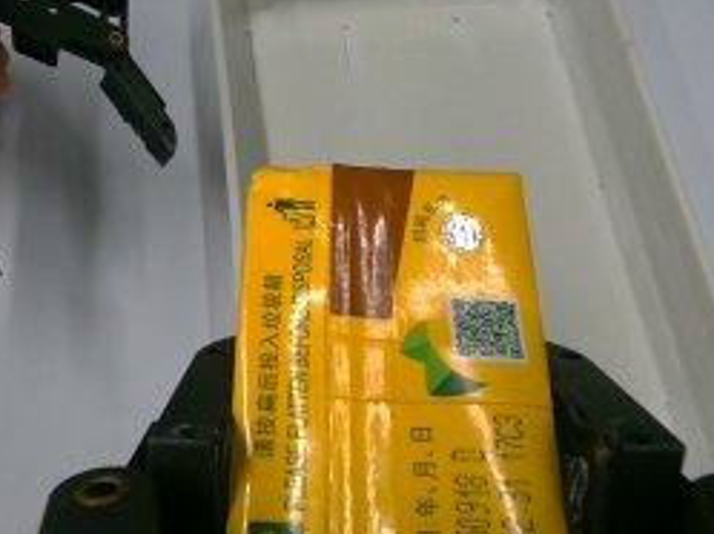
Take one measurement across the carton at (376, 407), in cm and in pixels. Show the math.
Actual span ≈ 4.2 cm
Endpoints: (233, 407), (551, 407)
Apparent span = 551 - 233 = 318 px
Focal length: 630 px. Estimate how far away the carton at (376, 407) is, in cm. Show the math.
Distance = focal length × actual span / apparent span = 630 × 4.2 / 318 = 8.3 cm
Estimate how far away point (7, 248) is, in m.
0.31
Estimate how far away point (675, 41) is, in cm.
36.6
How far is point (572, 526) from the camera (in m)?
0.08
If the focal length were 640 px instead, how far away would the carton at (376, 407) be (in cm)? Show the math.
Distance = focal length × actual span / apparent span = 640 × 4.2 / 318 = 8.5 cm
